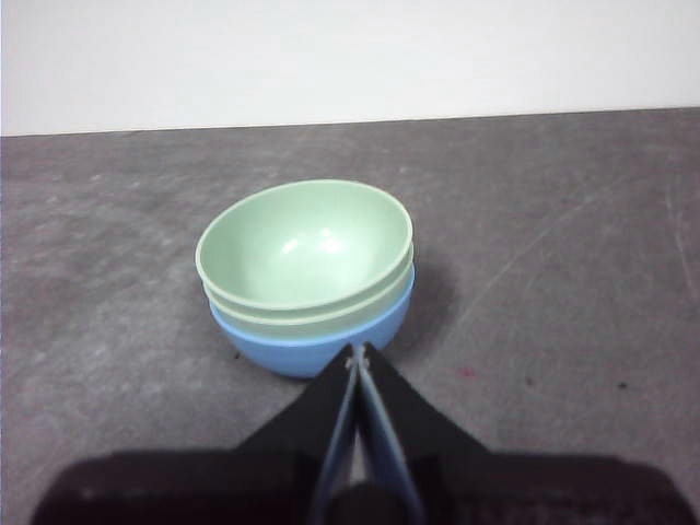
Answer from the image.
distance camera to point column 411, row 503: 7.3cm
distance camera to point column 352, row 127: 75.0cm
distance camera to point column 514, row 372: 31.1cm
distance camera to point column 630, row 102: 68.5cm
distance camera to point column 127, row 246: 50.1cm
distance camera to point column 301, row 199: 36.4cm
